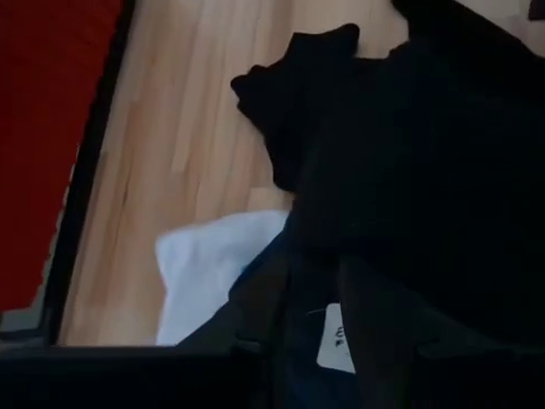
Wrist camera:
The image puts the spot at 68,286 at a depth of 50.7 centimetres.
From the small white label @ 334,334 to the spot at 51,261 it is 40.8 centimetres.
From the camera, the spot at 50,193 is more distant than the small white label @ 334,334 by 20.6 centimetres.
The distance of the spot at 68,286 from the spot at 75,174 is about 15.6 centimetres.
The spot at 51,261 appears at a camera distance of 49.8 centimetres.
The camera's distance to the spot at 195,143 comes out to 47.7 centimetres.
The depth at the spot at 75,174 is 52.6 centimetres.
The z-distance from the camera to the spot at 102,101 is 55.0 centimetres.
